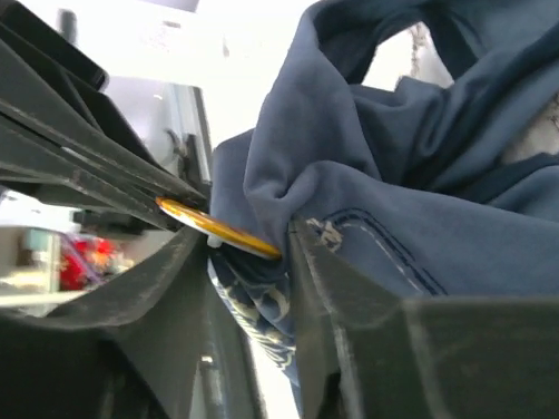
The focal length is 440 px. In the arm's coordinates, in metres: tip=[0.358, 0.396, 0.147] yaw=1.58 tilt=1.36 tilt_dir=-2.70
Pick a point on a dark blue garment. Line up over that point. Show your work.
Dark blue garment: pixel (543, 229)
Going straight down, the gripper lands at: (245, 225)
Error right in the image ≈ 0.052 m
Error up in the image ≈ -0.003 m
Image right, in the arm's axes = (cos(yaw), sin(yaw)) = (cos(1.58), sin(1.58)) = (-0.009, 1.000)
Image up, in the arm's axes = (-sin(yaw), cos(yaw)) = (-1.000, -0.009)
Move = error right * image right + error up * image up = 0.052 * (-0.009, 1.000) + (-0.003) * (-1.000, -0.009) = (0.003, 0.052) m
New position = tip + move = (0.358, 0.396) + (0.003, 0.052) = (0.361, 0.448) m
Length of the move = sqrt(0.003^2 + 0.052^2) = 0.052 m
Already lined up (within 0.02 m)? 0.052 >= 0.02, so no
